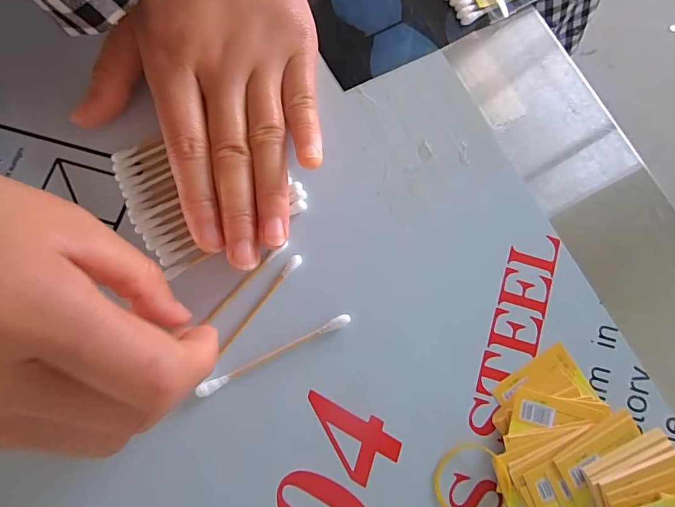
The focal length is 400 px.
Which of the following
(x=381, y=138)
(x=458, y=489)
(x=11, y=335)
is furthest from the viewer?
(x=381, y=138)

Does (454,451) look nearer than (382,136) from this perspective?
Yes

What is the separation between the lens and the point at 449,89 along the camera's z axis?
0.203m

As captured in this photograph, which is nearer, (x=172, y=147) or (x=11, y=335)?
(x=11, y=335)

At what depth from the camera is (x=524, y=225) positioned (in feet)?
0.620

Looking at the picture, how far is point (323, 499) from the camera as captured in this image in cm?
16.9

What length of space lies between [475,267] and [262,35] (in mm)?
143

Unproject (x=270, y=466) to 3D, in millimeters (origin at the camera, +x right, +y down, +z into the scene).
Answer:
(-28, 90, 171)

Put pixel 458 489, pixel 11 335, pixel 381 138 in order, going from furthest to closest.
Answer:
pixel 381 138 → pixel 458 489 → pixel 11 335

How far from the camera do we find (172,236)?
187mm

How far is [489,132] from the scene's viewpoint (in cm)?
19.8

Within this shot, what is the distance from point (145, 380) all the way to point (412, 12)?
211 millimetres

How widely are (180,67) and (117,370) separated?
127 millimetres

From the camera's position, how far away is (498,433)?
171mm

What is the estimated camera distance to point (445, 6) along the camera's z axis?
21.1 cm

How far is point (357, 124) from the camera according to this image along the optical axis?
200mm

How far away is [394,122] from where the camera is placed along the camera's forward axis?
20.0cm

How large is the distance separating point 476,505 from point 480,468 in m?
0.015

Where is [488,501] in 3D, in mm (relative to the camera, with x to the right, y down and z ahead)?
(64, 105, 167)

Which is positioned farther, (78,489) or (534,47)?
(534,47)

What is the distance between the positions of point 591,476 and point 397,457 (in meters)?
0.079

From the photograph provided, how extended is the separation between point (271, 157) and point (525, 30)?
0.154 meters

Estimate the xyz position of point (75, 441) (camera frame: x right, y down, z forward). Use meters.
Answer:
(-0.079, 0.057, 0.126)
